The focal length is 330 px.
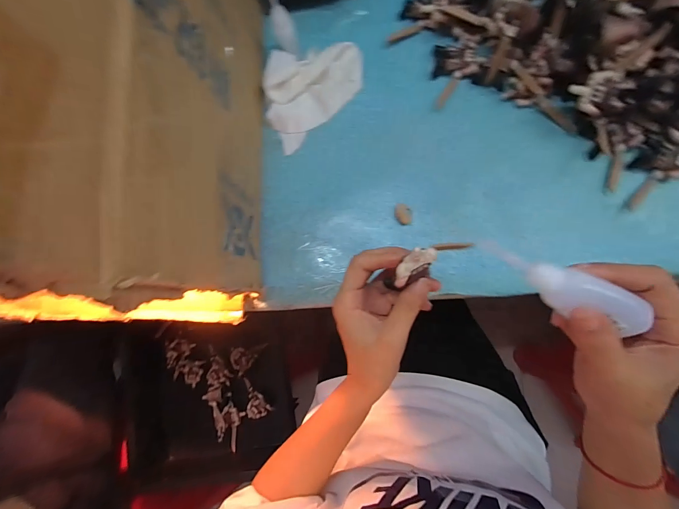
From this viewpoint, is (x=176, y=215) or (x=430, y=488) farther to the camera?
(x=430, y=488)

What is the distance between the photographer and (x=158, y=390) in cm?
67.4

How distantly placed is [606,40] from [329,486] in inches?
19.99

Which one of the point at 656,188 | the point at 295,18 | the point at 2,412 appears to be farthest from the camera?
the point at 2,412

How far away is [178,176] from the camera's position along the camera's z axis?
219mm

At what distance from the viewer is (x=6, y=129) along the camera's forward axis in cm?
12.1

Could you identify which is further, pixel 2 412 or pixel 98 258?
pixel 2 412

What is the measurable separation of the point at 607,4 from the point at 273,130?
335 mm

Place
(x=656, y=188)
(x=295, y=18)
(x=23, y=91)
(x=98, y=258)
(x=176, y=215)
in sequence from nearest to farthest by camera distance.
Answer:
(x=23, y=91), (x=98, y=258), (x=176, y=215), (x=656, y=188), (x=295, y=18)

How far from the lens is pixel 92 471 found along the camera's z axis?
22.65 inches

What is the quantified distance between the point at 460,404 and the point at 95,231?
475 mm

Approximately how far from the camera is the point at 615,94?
0.31 m

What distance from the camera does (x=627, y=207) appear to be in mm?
342

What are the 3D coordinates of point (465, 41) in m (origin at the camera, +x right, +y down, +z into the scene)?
(0.143, -0.240, 0.370)

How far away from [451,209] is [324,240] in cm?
14.5

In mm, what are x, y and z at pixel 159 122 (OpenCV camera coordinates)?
(-110, -81, 200)

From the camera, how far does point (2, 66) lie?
12.1 centimetres

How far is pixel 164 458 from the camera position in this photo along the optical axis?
0.66 metres

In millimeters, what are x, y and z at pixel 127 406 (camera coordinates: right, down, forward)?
(-412, 296, 638)

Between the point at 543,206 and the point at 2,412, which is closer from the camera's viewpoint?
the point at 543,206

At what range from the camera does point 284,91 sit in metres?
0.39

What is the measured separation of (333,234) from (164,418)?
0.59 meters

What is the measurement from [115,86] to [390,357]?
0.775ft
